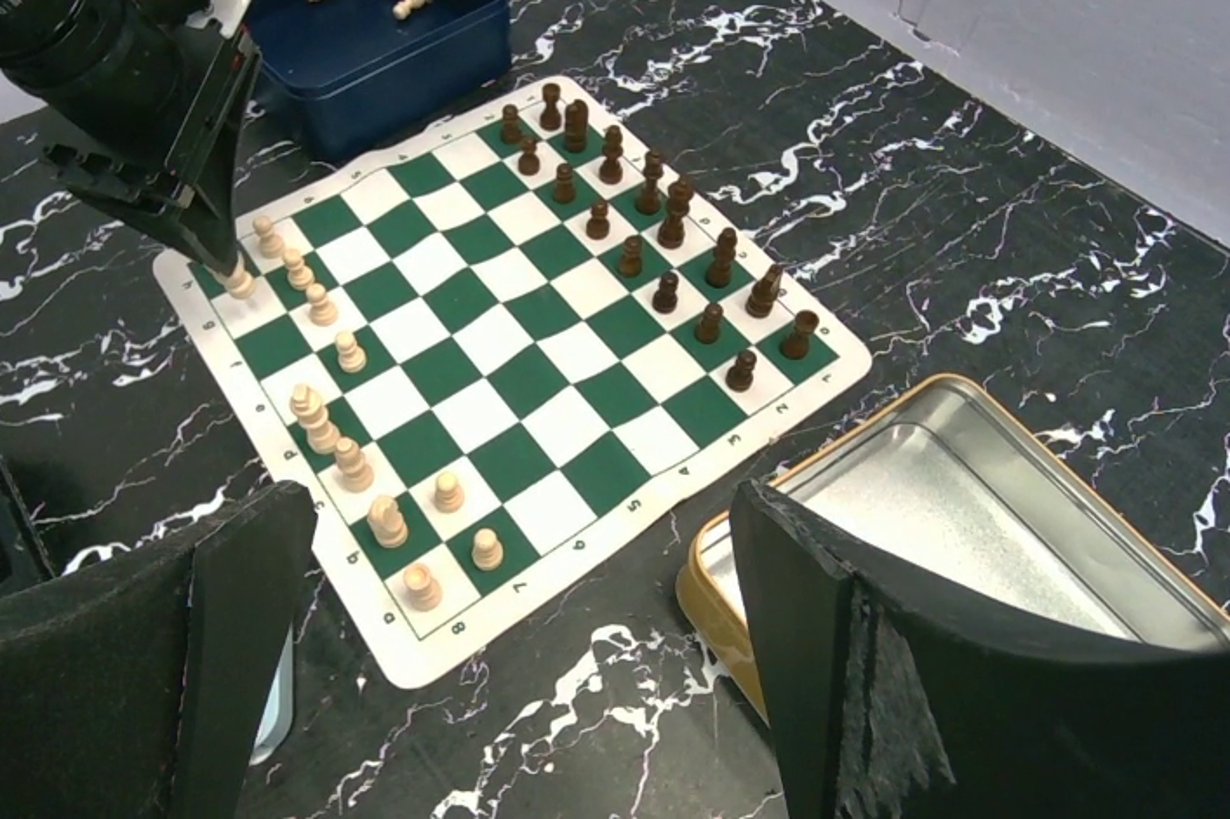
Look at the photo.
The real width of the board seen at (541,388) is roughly 13.0 inches.
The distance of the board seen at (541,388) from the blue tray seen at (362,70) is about 9.8 inches.
